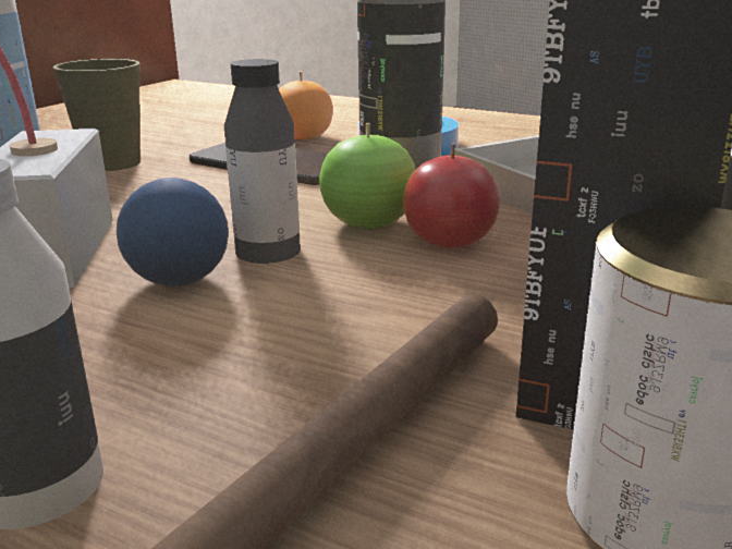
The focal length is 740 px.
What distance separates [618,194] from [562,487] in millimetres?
116

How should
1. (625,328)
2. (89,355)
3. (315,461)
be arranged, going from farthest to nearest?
(89,355) → (315,461) → (625,328)

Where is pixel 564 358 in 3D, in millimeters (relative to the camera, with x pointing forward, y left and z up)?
(311, -84, -36)

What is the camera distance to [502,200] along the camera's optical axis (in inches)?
24.05

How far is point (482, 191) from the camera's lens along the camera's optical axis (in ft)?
1.597

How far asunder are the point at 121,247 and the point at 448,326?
0.205 meters

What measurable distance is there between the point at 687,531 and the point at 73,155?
0.412 meters

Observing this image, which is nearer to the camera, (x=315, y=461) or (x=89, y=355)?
(x=315, y=461)

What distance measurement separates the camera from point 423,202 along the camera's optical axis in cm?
49.0

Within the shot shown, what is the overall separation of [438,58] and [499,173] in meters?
0.117

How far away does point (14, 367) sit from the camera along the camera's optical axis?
25.2cm

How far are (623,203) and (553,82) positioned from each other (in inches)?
2.06

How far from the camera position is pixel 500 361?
0.378 m

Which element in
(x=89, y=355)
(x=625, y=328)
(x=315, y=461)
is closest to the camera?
(x=625, y=328)

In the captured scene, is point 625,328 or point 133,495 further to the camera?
point 133,495

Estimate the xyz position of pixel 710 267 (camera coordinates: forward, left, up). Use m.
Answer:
(0.210, -0.099, 0.002)

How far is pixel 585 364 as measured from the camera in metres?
0.250

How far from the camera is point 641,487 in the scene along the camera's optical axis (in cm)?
23.3

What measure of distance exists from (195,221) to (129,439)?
0.492ft

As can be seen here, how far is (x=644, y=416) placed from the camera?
0.225 m

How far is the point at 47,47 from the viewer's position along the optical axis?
3.198 ft

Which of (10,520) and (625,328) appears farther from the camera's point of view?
(10,520)

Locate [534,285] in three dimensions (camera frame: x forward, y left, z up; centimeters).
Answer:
(30.3, -6.9, -0.5)
